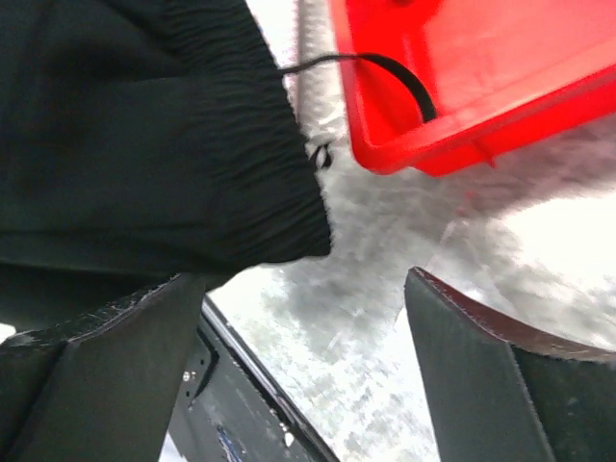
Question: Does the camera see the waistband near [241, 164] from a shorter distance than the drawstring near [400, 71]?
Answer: Yes

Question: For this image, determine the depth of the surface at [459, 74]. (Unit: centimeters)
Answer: About 26.6 cm

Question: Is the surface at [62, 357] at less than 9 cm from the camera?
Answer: Yes

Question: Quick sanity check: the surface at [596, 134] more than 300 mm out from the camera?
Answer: No

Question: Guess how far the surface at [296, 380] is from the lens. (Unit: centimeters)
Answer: About 31.6 cm

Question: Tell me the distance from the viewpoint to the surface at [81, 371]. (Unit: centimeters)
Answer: About 7.4 cm

